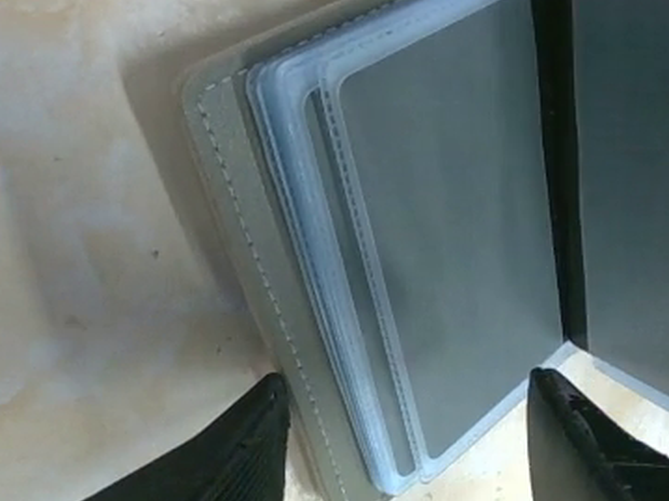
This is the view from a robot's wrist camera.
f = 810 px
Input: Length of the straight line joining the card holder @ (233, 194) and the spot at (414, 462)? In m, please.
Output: Roughly 0.07 m.
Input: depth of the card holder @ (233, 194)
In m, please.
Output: Roughly 0.13 m.
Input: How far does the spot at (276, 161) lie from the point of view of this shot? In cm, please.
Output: It's about 13 cm away.
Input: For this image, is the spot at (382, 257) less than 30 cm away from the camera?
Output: Yep.
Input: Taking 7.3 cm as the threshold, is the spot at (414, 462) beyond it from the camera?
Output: Yep.
